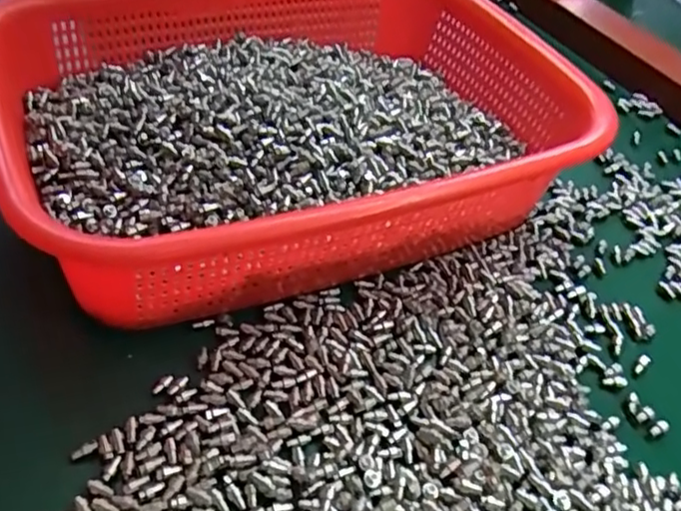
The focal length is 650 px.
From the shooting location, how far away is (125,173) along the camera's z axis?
296 mm

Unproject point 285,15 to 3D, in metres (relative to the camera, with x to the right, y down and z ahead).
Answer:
(-0.035, -0.150, 0.399)

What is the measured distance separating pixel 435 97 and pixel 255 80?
116 mm

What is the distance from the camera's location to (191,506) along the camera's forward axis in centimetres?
23.2

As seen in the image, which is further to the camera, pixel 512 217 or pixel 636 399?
pixel 512 217

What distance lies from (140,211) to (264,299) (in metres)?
0.068

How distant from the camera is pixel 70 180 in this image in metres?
0.294

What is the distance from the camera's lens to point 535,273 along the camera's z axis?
13.39 inches

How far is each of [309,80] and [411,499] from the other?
22.3 cm

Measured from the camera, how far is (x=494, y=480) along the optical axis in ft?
0.826

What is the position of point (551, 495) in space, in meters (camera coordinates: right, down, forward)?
(0.078, 0.089, 0.256)

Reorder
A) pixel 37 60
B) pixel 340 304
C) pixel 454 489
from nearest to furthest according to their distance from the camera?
1. pixel 454 489
2. pixel 340 304
3. pixel 37 60

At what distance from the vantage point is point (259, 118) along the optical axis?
320mm

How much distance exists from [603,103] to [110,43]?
0.264 metres

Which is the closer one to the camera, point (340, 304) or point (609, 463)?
point (609, 463)

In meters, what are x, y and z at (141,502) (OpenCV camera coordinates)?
(-0.070, 0.087, 0.230)

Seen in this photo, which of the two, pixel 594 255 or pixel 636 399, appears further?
pixel 594 255

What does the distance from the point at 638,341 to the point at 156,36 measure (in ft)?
0.989

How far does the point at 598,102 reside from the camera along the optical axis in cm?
32.0

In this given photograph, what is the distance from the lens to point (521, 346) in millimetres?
305

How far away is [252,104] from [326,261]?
98 mm

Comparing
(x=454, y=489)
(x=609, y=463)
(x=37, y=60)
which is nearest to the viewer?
(x=454, y=489)

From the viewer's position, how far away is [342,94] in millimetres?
361
